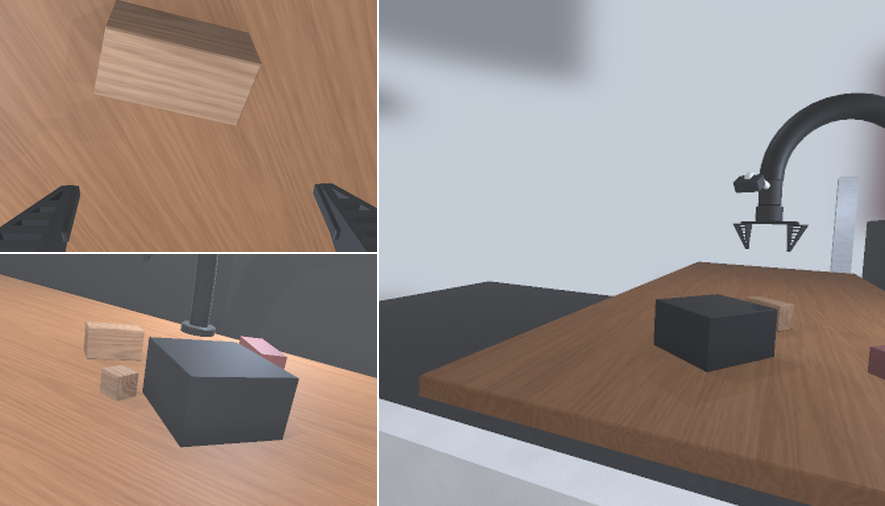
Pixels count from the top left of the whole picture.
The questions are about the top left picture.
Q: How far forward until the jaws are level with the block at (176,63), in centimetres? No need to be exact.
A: 11
